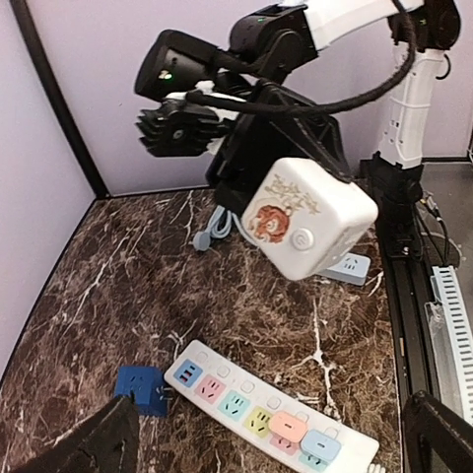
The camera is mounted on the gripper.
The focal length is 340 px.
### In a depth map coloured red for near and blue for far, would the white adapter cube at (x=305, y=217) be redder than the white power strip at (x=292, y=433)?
Yes

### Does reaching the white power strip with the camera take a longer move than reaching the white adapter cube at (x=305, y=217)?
Yes

